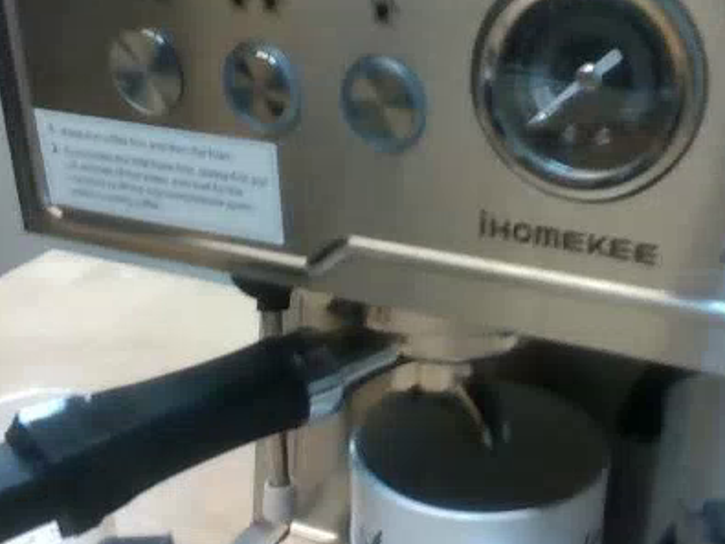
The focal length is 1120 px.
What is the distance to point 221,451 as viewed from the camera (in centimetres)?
29.0

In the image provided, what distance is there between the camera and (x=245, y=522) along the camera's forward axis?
542 millimetres

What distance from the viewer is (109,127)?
280 mm

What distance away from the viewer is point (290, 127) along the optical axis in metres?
0.26

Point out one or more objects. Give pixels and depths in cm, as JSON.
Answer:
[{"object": "dark holder handle", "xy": [85, 451], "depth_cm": 26.3}, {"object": "machine", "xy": [415, 230], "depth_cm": 25.2}, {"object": "wooden table", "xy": [11, 322], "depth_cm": 74.5}]

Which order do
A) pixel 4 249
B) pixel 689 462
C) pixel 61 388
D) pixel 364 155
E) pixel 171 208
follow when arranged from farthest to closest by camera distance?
pixel 4 249 > pixel 61 388 > pixel 689 462 > pixel 171 208 > pixel 364 155

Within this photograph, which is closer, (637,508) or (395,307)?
(395,307)

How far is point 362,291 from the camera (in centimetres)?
26.6

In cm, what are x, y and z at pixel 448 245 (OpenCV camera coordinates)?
(1.9, -0.6, 25.0)

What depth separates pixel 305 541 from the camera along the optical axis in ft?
1.46

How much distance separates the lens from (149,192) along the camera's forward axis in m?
0.28

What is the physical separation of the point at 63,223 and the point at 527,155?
0.13 m

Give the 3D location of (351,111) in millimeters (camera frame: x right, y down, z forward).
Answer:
(-2, -35, 248)

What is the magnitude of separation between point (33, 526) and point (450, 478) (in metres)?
0.12

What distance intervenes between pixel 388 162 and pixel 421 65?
23 millimetres

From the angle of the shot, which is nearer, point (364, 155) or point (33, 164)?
point (364, 155)

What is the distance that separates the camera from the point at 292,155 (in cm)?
25.9

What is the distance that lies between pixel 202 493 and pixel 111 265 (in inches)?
11.64
